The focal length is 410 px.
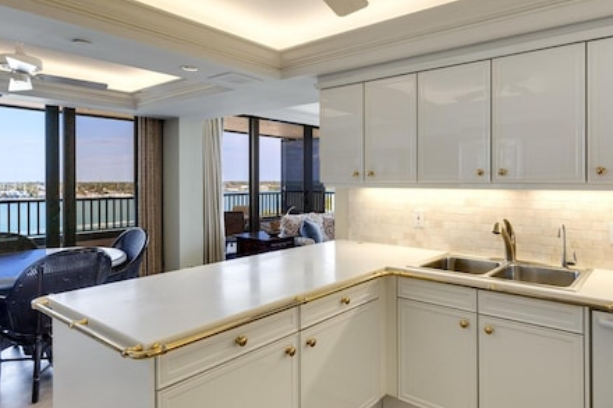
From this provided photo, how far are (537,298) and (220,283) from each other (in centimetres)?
158

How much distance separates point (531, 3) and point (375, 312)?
6.28 ft

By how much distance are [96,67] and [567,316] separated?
464 cm

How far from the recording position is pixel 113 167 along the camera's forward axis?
19.6ft

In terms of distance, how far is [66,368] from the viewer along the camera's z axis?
195 centimetres

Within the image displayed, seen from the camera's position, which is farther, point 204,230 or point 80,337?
point 204,230

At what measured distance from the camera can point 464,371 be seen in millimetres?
2205

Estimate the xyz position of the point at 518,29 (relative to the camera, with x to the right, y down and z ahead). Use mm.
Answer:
(1194, -979, 2094)

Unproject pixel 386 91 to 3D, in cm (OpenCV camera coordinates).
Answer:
(58, -81, 282)

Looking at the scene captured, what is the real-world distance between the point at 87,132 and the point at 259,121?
8.48 feet

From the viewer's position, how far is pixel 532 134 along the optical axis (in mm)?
2159

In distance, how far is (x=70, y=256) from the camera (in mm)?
3266

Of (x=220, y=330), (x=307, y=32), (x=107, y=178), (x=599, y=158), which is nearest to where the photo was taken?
(x=220, y=330)

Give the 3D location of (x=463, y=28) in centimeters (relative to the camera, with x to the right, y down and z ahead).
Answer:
(91, -101, 219)

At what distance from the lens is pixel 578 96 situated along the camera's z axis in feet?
6.50

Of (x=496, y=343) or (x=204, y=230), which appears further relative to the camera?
(x=204, y=230)

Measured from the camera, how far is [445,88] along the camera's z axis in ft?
8.22

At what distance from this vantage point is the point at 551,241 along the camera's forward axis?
2.37 m

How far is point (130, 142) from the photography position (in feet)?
19.8

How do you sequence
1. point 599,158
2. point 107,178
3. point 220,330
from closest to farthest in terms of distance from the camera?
1. point 220,330
2. point 599,158
3. point 107,178

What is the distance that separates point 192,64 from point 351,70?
3.88 ft

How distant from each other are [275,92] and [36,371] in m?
2.82

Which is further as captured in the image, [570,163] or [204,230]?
[204,230]
